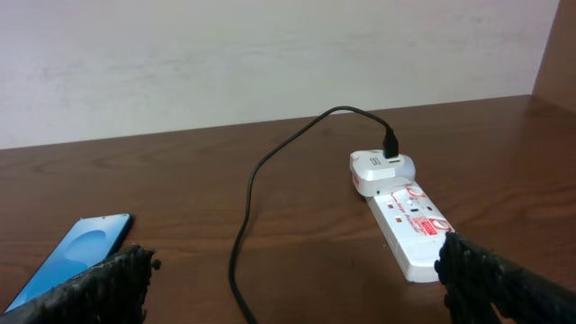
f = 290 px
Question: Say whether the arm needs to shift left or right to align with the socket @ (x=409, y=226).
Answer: right

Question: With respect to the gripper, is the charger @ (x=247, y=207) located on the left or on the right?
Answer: left

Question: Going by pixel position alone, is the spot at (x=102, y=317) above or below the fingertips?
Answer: below

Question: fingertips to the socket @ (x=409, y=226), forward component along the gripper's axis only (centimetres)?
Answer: approximately 16.7 cm

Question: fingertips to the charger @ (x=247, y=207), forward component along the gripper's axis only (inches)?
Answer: approximately 9.1 in

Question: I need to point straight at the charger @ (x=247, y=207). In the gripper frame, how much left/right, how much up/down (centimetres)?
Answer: 4.8 cm to the left and 13.0 cm down

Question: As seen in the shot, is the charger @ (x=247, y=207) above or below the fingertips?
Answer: above

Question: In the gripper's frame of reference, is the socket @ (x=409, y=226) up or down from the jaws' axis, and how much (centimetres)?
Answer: 11.0 cm down

